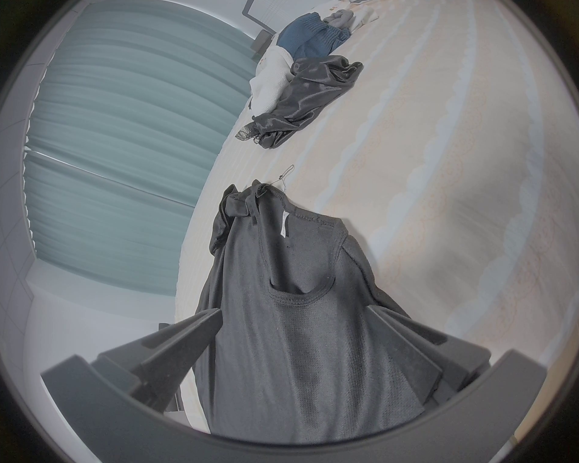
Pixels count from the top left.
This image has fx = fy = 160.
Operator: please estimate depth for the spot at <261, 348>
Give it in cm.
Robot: 16 cm.
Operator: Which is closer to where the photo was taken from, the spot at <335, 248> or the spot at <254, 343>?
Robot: The spot at <335, 248>.
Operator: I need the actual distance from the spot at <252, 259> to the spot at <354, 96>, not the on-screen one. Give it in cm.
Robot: 27 cm.
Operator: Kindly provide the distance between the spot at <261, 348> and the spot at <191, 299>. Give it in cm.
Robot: 52 cm.
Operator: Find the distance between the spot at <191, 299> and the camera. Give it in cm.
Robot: 52 cm.
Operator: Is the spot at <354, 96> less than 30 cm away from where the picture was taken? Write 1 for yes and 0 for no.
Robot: 1
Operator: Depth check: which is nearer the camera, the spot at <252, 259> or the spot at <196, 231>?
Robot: The spot at <252, 259>.
